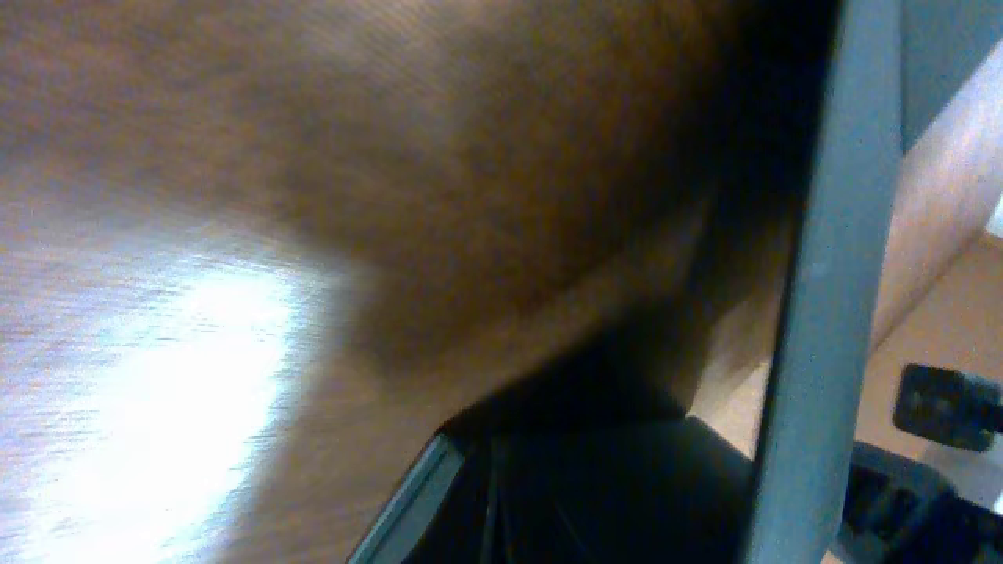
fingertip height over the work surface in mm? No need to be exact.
31 mm
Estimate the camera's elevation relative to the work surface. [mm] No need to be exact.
71 mm
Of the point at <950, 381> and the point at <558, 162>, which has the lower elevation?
the point at <558, 162>
